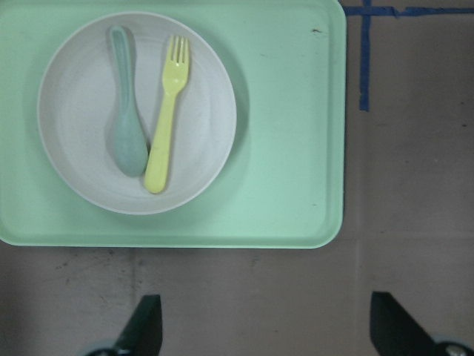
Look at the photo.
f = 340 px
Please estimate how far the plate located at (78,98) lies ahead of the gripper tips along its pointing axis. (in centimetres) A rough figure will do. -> That'd be 22 cm.
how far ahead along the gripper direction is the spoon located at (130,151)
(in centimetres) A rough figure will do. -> About 22 cm.
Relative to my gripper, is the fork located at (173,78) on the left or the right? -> I'm going with left.
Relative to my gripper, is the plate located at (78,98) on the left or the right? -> Left, as far as I can tell.
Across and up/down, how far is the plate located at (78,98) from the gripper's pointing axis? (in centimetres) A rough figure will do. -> It's 18 cm to the left and 12 cm up in the gripper's frame.
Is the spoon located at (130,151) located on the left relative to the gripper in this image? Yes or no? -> Yes
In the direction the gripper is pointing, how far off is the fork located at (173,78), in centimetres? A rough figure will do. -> I'd say 22 cm.
